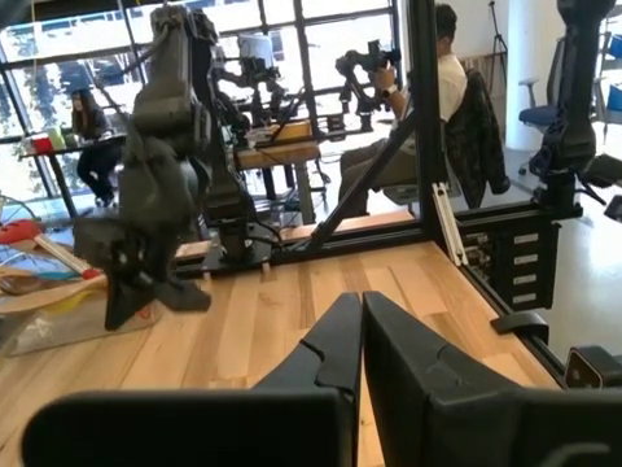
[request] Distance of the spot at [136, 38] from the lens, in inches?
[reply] 164.9 in
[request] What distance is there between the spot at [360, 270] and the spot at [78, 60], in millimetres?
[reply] 4566 mm
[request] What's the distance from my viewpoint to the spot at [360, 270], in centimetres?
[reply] 70.3 cm
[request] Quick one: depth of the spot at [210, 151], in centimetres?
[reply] 69.0 cm
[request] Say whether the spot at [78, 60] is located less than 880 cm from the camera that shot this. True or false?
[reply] true
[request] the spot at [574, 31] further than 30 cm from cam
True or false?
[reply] true
